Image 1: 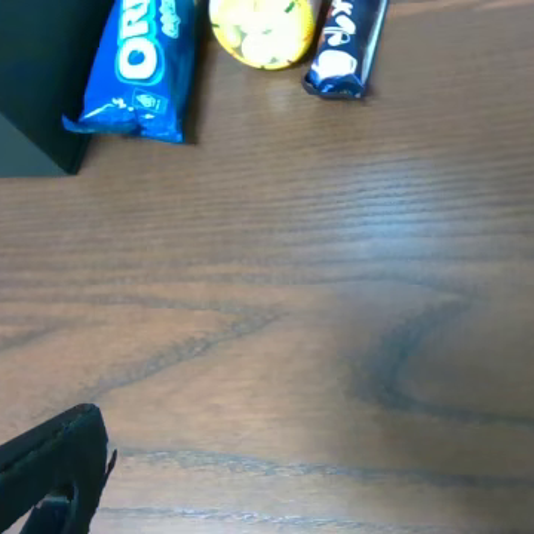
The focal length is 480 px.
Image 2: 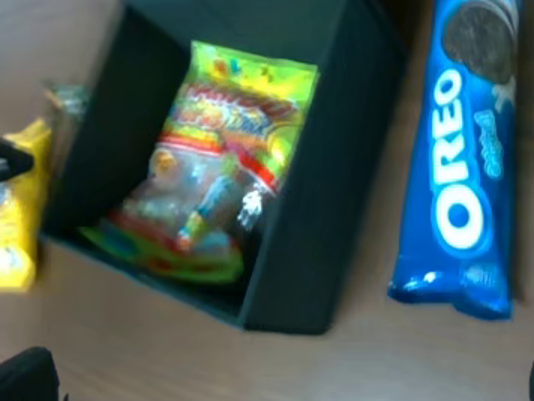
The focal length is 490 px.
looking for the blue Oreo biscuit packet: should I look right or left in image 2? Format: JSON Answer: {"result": "right"}
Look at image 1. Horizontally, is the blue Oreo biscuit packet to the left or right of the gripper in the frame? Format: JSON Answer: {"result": "left"}
